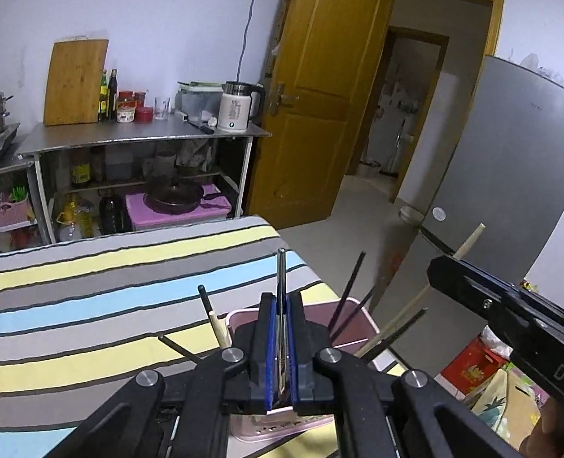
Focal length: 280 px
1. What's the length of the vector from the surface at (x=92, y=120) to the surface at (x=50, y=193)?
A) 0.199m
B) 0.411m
B) 0.411m
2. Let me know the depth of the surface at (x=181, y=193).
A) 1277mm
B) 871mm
A) 1277mm
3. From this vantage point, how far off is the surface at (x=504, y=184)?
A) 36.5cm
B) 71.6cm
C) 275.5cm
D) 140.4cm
B) 71.6cm
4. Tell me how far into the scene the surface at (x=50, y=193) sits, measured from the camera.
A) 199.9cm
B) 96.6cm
B) 96.6cm
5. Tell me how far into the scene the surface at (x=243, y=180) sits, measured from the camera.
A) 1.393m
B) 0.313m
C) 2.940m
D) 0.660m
A) 1.393m
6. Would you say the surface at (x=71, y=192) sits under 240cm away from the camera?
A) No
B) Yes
B) Yes
